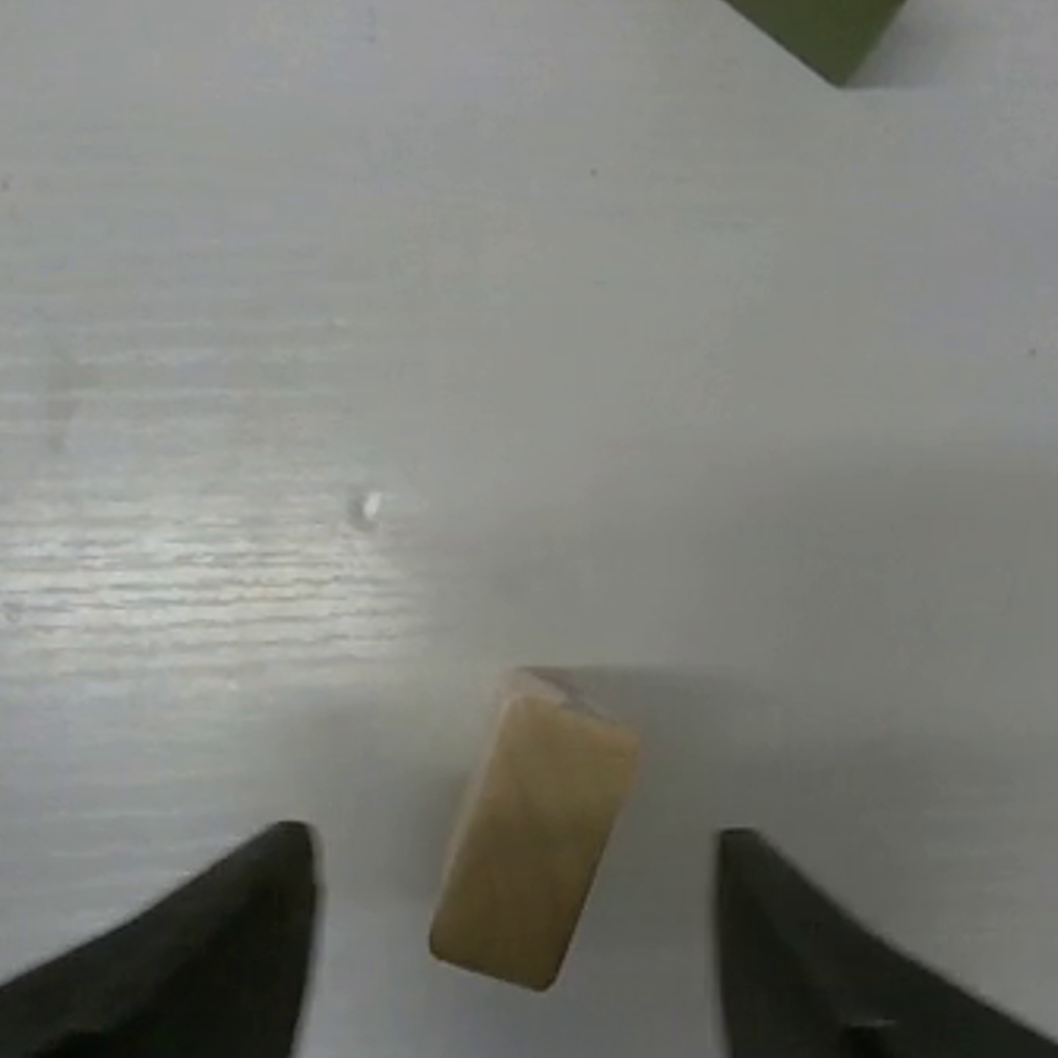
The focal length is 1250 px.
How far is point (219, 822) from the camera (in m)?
0.19
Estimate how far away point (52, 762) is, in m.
0.18
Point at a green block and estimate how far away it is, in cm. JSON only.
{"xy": [822, 4], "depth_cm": 16.7}
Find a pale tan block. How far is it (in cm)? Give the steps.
Location: (541, 810)
Opposite edges: (483, 971), (580, 701)
Span in pixels = √((580 - 483)² + (971 - 701)²) = 287 px
Physical span ≈ 3.2 cm
Distance = focal length × physical span / span in pixels = 1250 × 3.2 / 287 = 13.9 cm
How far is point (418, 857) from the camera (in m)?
0.19
